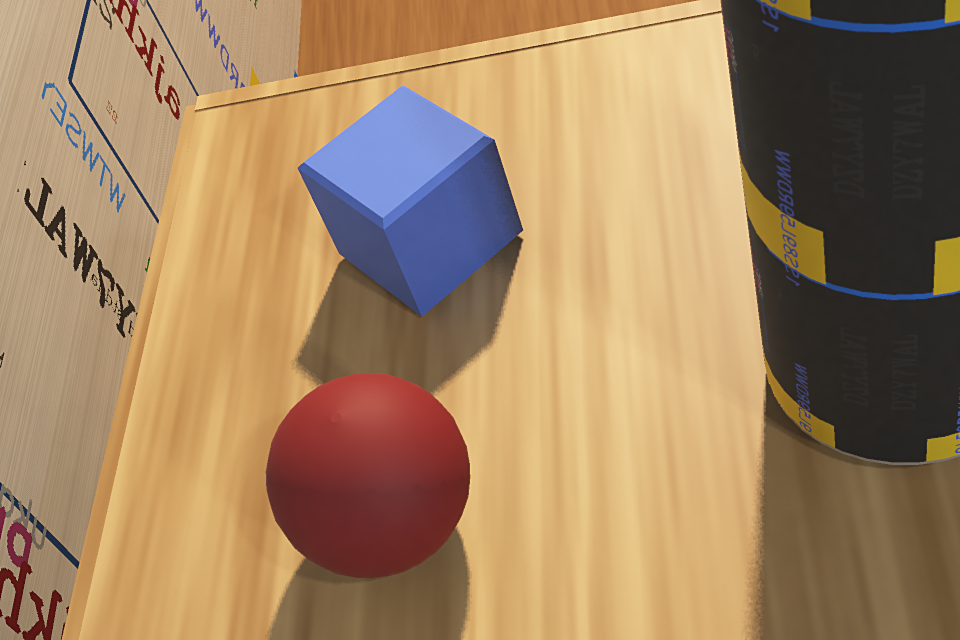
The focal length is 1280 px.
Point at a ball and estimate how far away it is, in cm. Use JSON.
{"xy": [368, 475], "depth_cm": 23.2}
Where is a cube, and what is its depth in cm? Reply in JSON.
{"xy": [413, 198], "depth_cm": 27.9}
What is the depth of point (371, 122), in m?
0.297
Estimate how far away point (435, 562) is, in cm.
25.8
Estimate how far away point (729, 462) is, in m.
0.257
